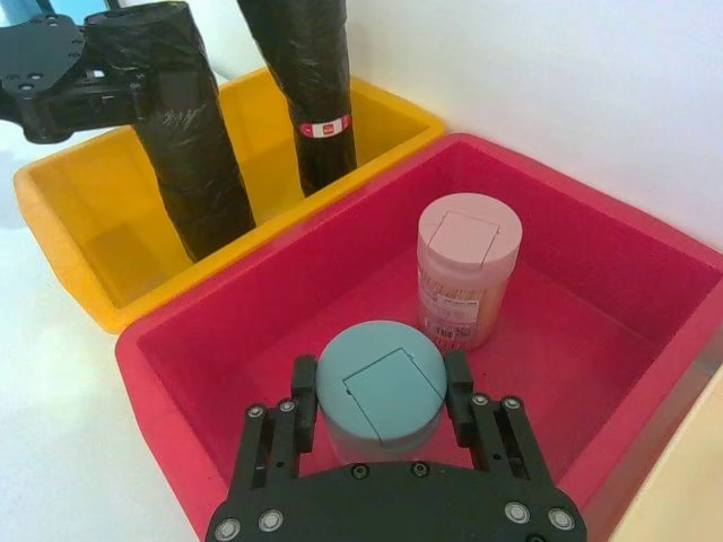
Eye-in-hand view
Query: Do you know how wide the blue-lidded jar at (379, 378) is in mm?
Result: Side to side, the width of the blue-lidded jar at (379, 378) is about 45 millimetres.
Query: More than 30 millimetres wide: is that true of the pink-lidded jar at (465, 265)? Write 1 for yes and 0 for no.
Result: 1
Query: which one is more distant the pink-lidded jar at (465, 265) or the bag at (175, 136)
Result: As for the pink-lidded jar at (465, 265) and the bag at (175, 136), the farther away is the bag.
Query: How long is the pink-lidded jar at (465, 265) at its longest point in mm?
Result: In the real world, the longest dimension of the pink-lidded jar at (465, 265) is about 88 millimetres.
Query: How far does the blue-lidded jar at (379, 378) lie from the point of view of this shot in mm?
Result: From where the picture was taken, the blue-lidded jar at (379, 378) is about 156 millimetres away.
